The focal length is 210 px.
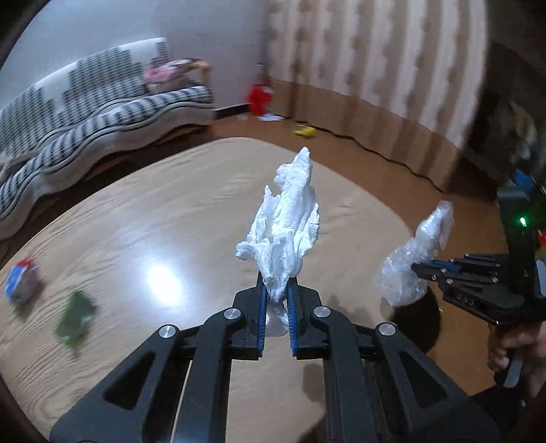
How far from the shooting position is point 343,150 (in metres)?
1.570

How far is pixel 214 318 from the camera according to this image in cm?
7.2

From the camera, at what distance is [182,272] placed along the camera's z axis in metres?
0.237

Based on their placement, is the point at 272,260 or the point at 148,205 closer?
the point at 272,260

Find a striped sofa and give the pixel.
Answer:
(85,112)

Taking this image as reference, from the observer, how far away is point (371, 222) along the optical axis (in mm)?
328

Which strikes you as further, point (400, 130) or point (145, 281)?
point (400, 130)

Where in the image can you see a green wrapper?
(75, 315)

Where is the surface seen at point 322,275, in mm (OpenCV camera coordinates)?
(62, 69, 250)

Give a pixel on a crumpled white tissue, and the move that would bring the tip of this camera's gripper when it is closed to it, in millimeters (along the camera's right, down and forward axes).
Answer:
(285,225), offset (7, -32, -14)

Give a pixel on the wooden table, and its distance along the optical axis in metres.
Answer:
(154, 211), 0.309 metres

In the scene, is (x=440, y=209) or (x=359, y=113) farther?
(x=359, y=113)

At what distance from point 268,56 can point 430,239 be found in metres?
2.390

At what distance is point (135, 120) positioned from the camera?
0.730m

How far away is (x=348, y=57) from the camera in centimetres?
127.3

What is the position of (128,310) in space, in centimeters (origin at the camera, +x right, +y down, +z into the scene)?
(-17.2, 10.7, 18.8)

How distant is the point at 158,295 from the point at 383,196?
1.269m

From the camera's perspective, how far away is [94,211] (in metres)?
0.296

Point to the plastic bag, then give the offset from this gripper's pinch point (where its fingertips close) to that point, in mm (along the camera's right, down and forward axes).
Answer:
(410, 259), offset (155, 9, 67)

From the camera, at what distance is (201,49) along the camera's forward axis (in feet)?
4.278

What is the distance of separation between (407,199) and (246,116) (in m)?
1.779

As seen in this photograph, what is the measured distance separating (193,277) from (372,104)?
5.912ft
